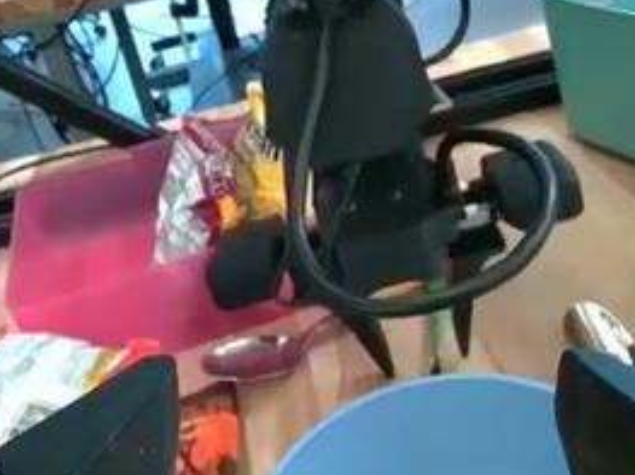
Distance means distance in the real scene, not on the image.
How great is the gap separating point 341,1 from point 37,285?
33.5 centimetres

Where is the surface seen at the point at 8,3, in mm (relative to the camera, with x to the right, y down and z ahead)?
(-593, -449, 1517)

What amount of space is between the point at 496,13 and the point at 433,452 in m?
2.94

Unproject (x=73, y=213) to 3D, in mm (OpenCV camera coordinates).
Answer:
(-190, -19, 613)

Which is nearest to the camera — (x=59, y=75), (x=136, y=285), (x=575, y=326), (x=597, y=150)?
(x=575, y=326)

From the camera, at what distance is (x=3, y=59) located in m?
0.59

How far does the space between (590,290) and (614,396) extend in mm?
387

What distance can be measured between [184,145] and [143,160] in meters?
0.11

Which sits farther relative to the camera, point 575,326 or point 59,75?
point 59,75

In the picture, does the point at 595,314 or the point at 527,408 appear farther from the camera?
the point at 595,314

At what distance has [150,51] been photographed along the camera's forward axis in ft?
10.04

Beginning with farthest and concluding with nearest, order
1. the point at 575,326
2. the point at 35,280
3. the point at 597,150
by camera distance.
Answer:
the point at 597,150
the point at 35,280
the point at 575,326

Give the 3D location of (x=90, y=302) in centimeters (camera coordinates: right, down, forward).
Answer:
(-12.9, 3.7, 44.8)

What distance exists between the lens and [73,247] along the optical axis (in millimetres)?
615

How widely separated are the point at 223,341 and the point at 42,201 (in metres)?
0.20

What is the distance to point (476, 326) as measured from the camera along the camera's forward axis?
455 mm

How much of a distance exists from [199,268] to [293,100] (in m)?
0.20

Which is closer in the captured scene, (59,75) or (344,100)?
(344,100)

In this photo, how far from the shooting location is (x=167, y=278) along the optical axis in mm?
458

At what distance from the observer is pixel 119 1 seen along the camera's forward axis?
154.3cm

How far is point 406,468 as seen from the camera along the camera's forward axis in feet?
1.07

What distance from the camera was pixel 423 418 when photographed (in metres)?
0.33

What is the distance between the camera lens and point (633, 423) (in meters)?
0.09
